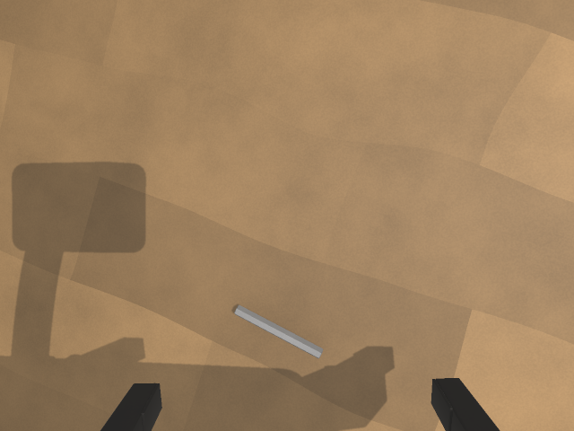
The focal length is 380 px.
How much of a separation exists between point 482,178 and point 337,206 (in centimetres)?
6.3

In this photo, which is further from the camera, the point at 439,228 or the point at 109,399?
the point at 109,399

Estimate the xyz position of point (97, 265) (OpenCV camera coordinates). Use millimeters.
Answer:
(-99, 26, 200)

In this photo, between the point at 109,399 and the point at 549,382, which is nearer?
the point at 549,382

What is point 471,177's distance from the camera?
164 mm

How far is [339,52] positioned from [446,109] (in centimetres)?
5.3

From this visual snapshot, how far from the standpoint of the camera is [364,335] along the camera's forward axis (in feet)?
0.575

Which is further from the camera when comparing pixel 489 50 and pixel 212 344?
pixel 212 344

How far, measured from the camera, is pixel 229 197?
18.5cm

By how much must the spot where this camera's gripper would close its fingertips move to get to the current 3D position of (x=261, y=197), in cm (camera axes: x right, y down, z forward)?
(-1.5, -7.2, 4.5)

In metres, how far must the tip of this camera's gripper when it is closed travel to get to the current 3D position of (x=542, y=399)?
0.109

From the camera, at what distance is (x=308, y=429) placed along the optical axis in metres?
0.182

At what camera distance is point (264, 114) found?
0.180 m

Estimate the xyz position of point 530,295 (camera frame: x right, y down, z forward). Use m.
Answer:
(0.102, 0.034, 0.162)

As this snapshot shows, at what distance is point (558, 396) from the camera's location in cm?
16.1

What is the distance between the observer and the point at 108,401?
0.202m

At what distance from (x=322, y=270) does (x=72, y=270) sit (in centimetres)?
13.3

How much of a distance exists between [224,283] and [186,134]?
2.96 inches

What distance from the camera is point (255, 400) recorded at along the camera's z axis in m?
0.187

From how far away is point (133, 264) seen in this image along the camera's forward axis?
196 millimetres

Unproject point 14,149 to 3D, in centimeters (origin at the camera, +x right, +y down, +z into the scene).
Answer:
(-14.7, -3.6, 20.7)

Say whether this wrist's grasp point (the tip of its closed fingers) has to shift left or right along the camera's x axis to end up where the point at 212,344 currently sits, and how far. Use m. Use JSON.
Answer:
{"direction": "left", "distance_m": 0.040}

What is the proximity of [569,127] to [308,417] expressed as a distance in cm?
17.0

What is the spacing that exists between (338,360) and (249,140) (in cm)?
11.1

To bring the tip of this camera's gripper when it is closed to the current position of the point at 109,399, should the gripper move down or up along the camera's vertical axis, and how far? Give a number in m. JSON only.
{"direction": "down", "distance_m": 0.033}
